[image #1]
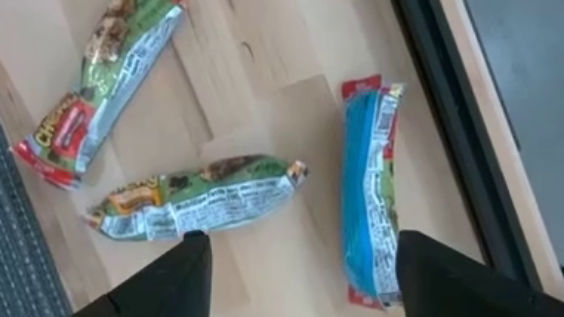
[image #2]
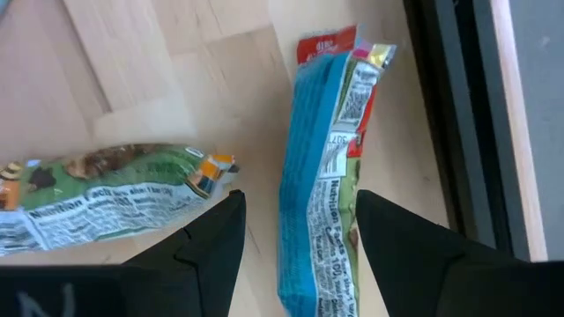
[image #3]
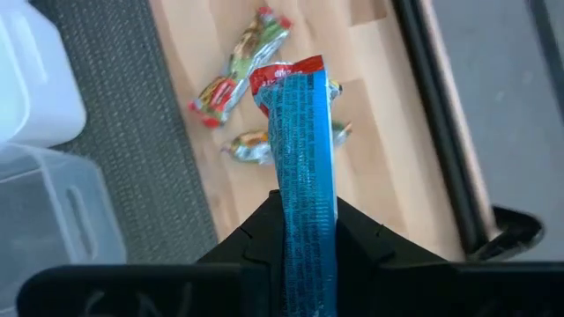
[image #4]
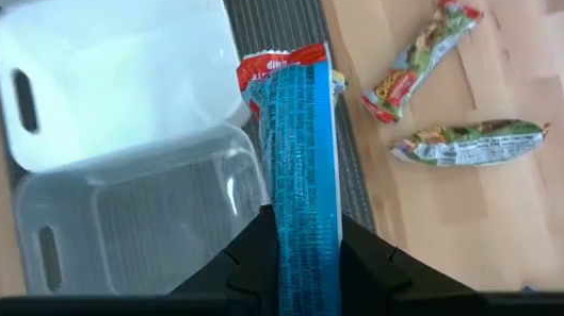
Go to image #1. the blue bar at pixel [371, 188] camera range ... 26.8 centimetres
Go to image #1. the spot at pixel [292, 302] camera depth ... 28.4 centimetres
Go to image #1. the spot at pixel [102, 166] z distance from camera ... 27.8 centimetres
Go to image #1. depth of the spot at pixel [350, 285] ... 28.3 centimetres
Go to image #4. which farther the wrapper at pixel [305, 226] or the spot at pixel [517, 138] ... the spot at pixel [517, 138]
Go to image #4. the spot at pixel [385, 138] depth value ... 32.4 centimetres
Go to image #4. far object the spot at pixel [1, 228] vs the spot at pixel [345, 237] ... the spot at pixel [1, 228]
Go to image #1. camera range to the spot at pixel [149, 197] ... 26.3 centimetres
